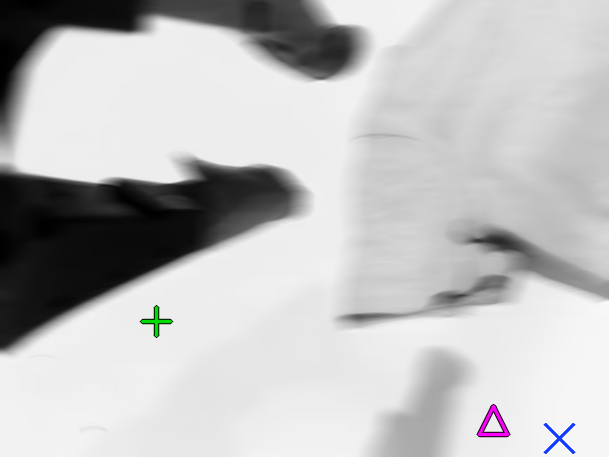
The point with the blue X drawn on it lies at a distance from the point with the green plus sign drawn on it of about 18 cm.
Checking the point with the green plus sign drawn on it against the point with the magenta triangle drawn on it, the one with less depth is the point with the magenta triangle drawn on it.
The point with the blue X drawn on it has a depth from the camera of 11 cm.
